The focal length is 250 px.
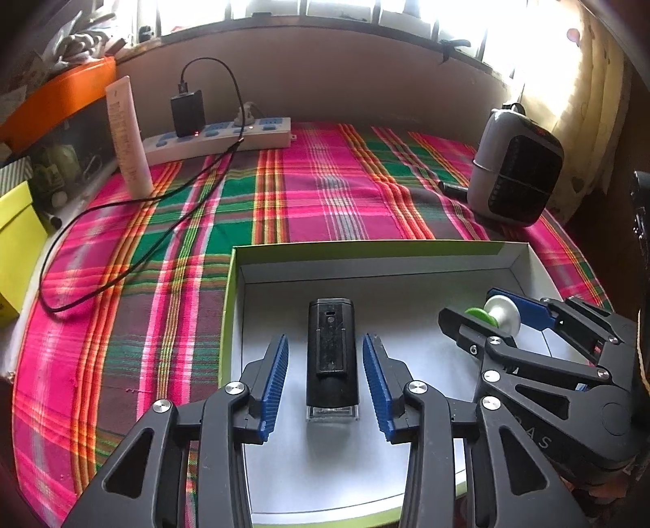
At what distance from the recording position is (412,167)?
30.2 centimetres

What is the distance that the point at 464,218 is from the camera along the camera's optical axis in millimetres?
239

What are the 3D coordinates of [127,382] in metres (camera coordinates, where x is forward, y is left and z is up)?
(0.111, 0.124, -0.067)

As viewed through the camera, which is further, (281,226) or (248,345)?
(281,226)

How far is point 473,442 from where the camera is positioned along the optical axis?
57 millimetres

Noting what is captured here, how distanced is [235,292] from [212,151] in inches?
10.19

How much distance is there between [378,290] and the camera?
168mm

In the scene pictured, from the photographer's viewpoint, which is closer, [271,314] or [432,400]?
[432,400]

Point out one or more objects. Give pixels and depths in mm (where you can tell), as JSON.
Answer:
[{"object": "white power strip", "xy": [218, 138], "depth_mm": 277}, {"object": "plaid cloth", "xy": [325, 191], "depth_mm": 240}, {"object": "pale tube", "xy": [128, 138]}, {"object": "spool", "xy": [496, 315], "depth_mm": 130}]

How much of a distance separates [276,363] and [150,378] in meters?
0.09

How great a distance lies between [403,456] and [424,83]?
1.946 ft

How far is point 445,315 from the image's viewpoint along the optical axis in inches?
5.44

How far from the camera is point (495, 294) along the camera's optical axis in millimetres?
149

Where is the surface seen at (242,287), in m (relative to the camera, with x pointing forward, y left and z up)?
(0.150, 0.051, -0.007)

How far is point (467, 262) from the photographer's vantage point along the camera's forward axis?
0.578 feet

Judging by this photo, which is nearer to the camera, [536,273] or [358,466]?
[358,466]

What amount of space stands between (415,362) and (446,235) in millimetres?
135

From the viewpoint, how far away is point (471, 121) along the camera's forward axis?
442 millimetres
